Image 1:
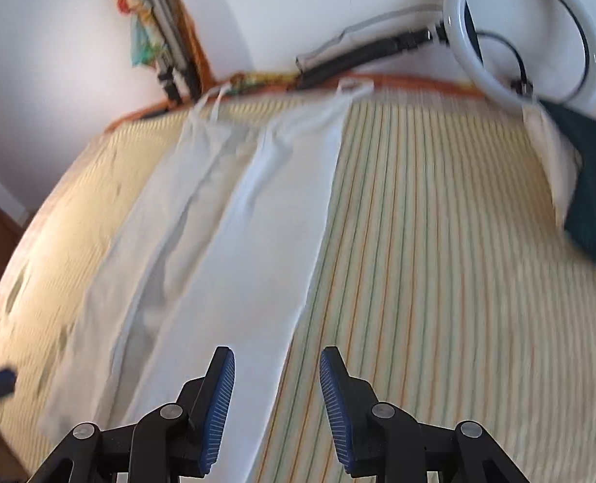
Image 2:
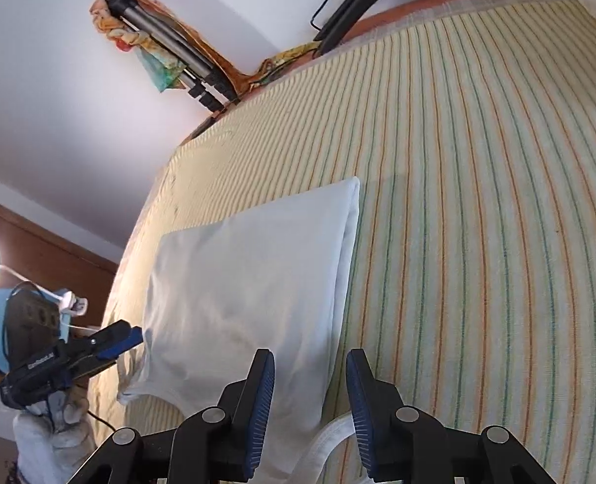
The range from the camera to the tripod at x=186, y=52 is 39 cm.
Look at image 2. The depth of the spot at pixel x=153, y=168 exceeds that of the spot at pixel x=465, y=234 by 69 cm.
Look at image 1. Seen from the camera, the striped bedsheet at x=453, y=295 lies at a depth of 19 cm.
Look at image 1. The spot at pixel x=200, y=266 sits 23 cm from the camera.
